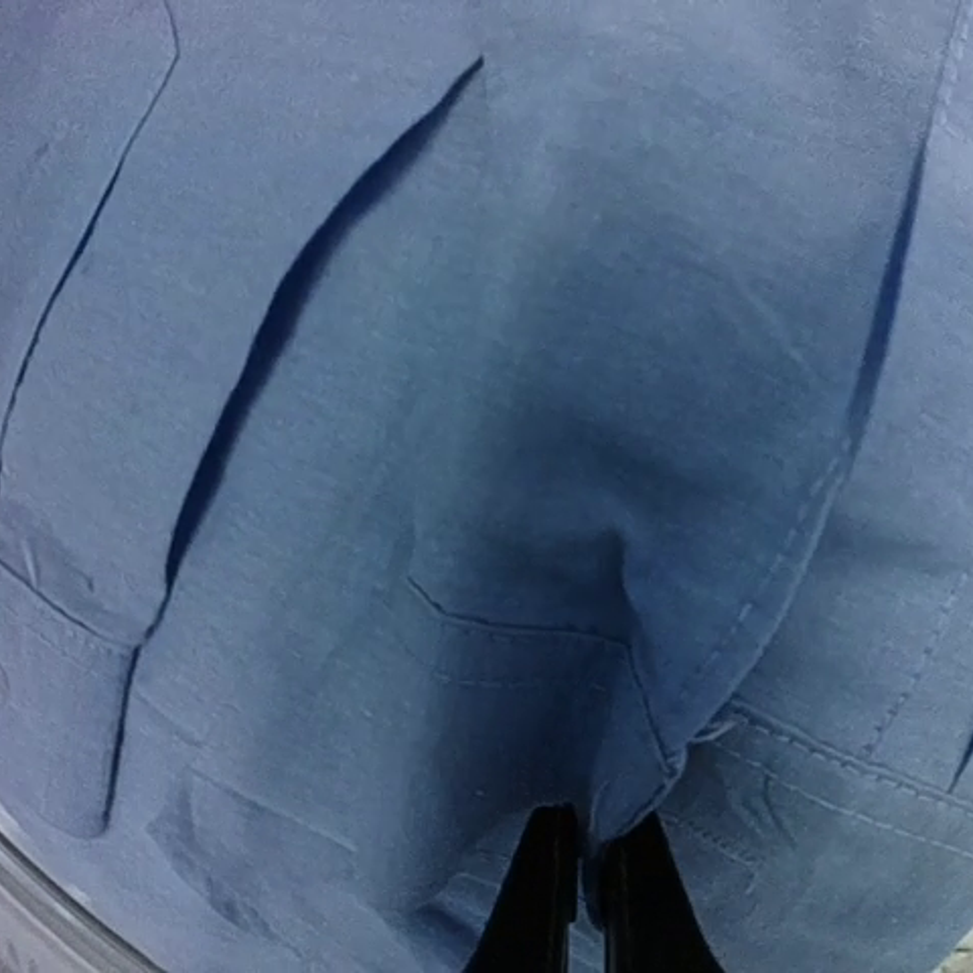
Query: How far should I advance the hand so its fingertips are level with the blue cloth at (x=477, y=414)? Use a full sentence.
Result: In the gripper's forward direction, the gap from the tips to the blue cloth at (x=477, y=414) measures 0.9 inches.
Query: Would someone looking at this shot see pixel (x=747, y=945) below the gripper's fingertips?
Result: Yes.
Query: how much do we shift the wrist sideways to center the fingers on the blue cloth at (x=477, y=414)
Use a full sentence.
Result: The TCP must translate sideways to align with the blue cloth at (x=477, y=414), by 0.5 inches left.
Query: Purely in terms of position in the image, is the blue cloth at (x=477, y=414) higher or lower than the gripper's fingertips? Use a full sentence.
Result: The blue cloth at (x=477, y=414) is higher in the image.
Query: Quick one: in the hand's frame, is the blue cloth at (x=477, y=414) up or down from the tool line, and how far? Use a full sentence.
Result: In the eye-in-hand camera, the up/down gap between the gripper's aim and the blue cloth at (x=477, y=414) is 2.2 inches up.
